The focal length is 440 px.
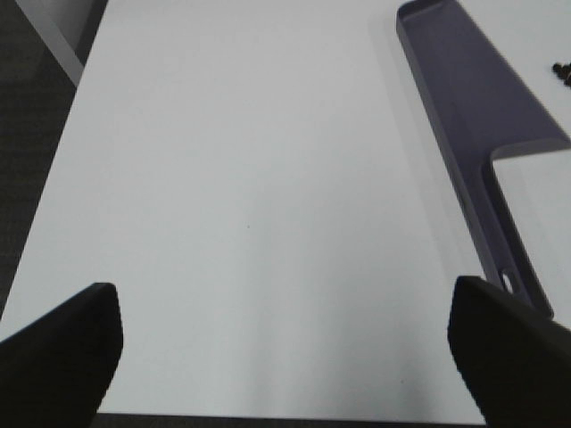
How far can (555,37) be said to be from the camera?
0.440 m

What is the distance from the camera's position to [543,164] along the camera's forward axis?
1.244 ft

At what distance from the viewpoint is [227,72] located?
0.443 m

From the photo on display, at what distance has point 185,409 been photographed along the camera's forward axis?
0.312 meters

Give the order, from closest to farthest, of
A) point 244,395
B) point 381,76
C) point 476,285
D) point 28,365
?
1. point 28,365
2. point 476,285
3. point 244,395
4. point 381,76

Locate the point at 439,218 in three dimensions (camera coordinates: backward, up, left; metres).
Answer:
(-0.363, -0.019, -0.128)

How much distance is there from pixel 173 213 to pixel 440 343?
0.234m

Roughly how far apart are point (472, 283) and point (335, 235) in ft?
0.821

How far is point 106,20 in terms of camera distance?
1.586 ft

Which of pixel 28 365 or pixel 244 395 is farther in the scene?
pixel 244 395

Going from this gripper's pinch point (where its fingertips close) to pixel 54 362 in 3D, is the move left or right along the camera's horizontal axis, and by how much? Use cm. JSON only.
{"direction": "left", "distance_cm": 4.5}

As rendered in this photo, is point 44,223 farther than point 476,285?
Yes

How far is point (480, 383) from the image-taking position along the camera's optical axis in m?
0.106

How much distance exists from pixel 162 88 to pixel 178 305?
21.6cm

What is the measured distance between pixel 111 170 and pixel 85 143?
43 mm

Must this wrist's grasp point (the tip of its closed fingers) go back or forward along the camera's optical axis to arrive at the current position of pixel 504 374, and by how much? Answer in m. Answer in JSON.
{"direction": "back", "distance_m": 0.025}

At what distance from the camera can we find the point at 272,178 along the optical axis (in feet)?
1.270

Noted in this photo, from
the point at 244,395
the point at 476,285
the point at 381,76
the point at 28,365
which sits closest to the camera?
the point at 28,365

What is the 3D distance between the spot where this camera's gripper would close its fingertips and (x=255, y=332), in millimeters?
224

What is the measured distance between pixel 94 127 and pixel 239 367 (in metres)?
0.260

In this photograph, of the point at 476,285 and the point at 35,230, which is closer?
the point at 476,285

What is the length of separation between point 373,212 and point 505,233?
0.337ft

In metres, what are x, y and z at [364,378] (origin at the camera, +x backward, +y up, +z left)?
(-0.313, -0.130, -0.057)

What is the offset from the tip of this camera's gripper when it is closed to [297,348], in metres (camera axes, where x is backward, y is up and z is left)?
(-0.204, -0.081, -0.010)

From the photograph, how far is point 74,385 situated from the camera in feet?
0.314

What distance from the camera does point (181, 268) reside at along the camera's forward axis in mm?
356

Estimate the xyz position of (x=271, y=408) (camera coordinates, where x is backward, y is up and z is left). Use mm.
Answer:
(-309, -149, 9)
